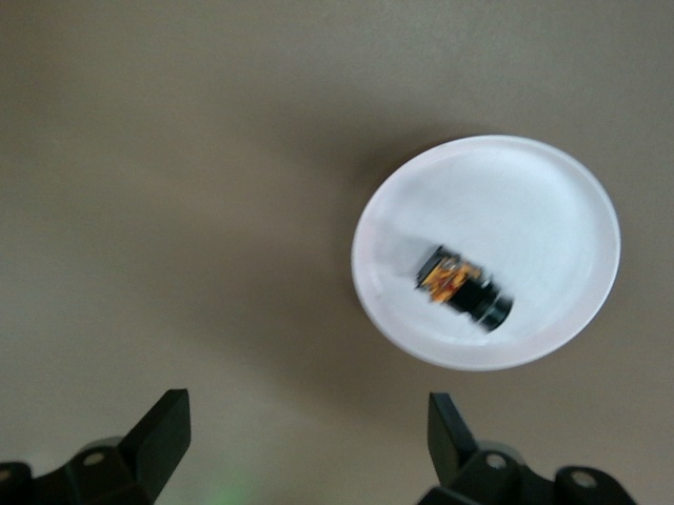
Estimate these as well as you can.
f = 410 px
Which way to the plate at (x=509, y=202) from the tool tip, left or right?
right
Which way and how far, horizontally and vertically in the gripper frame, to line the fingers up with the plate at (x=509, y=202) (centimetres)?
13.1 to the right, then 8.1 up
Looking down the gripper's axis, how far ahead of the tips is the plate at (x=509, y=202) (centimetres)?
13.1
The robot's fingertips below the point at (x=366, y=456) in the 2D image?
no
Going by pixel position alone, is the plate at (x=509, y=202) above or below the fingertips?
above
